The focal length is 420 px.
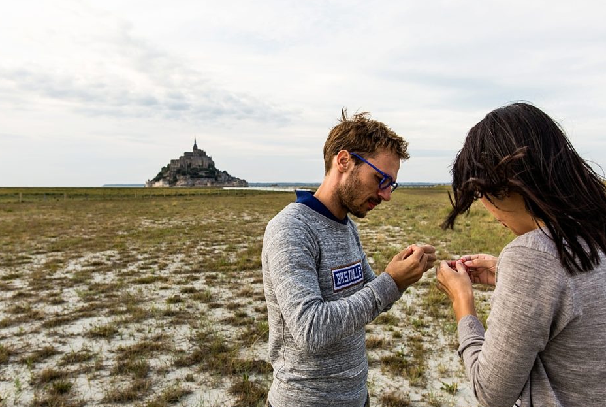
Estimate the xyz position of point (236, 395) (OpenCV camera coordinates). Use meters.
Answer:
(-0.65, 1.88, 4.08)

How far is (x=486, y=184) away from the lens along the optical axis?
1.19 meters

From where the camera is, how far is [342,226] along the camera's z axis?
200cm

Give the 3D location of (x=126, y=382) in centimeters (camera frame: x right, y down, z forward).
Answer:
(-184, 187, 439)

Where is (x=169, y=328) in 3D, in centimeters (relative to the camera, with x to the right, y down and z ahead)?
(-189, 177, 595)

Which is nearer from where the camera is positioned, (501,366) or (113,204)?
(501,366)

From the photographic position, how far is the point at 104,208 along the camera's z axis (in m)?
32.1

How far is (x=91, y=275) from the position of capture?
30.7 feet

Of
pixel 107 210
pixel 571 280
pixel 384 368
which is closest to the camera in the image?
pixel 571 280

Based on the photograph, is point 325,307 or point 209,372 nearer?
point 325,307

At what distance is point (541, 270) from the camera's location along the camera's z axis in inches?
40.4

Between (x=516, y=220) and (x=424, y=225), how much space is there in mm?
18393

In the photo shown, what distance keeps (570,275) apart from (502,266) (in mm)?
157

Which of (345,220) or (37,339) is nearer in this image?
(345,220)

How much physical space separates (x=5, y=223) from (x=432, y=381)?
22602mm

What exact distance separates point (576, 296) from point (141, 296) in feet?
24.8

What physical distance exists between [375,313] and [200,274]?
8.28m

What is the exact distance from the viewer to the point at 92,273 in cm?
958

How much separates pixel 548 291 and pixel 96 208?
35627mm

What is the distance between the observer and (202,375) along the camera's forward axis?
4509mm

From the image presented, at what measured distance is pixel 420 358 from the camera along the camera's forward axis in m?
4.73

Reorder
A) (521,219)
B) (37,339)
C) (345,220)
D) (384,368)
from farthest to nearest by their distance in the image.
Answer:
(37,339) → (384,368) → (345,220) → (521,219)

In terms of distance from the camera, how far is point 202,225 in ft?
65.5
